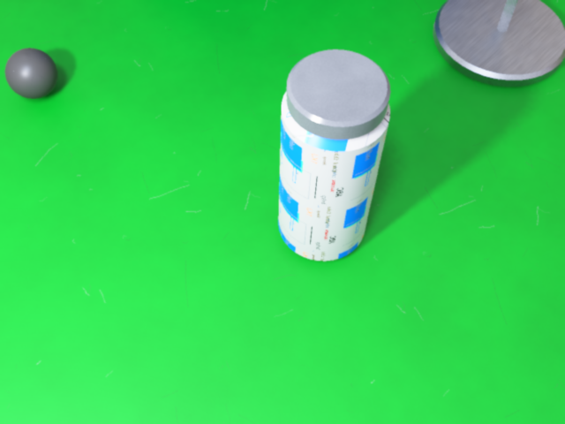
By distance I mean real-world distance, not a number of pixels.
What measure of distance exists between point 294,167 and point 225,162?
137 millimetres

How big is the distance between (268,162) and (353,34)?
0.159 meters

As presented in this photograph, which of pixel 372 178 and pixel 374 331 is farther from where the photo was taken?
pixel 374 331

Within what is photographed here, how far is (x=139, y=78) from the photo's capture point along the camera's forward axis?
0.592 meters

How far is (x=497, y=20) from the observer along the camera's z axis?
24.32 inches

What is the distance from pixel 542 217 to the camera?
52.4cm

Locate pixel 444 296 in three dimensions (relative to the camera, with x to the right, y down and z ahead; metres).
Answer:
(0.111, 0.058, 0.488)

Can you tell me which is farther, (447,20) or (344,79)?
(447,20)

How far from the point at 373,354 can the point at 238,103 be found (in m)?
0.235

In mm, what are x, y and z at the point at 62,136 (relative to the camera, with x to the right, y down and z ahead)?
(-173, -59, 557)

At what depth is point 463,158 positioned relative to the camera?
1.813ft

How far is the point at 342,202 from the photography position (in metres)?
0.434

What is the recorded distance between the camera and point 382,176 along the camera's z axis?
0.542 m

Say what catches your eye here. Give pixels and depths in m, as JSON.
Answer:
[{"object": "jar", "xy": [330, 151], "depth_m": 0.391}]

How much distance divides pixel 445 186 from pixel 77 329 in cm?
28.5

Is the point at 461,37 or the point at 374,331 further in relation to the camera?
the point at 461,37

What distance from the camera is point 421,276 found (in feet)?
1.627

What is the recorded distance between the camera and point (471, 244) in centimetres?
51.1
